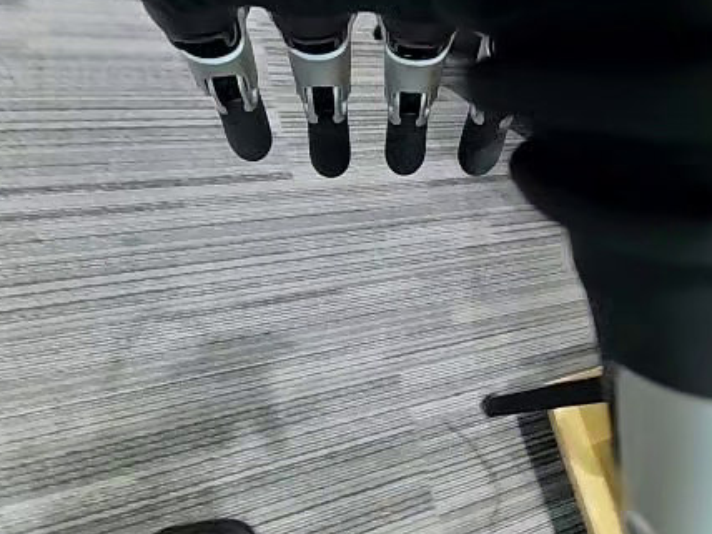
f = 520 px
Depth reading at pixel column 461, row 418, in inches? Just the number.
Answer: 24.0
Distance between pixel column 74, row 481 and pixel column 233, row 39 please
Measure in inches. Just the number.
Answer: 19.4
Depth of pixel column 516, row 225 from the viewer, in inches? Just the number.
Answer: 28.6
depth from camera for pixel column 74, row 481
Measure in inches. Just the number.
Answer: 19.1
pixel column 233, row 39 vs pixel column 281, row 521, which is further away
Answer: pixel column 281, row 521
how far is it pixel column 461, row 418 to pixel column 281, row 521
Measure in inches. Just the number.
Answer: 9.1
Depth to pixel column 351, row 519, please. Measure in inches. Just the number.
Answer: 21.3
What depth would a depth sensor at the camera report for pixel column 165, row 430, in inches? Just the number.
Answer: 20.5
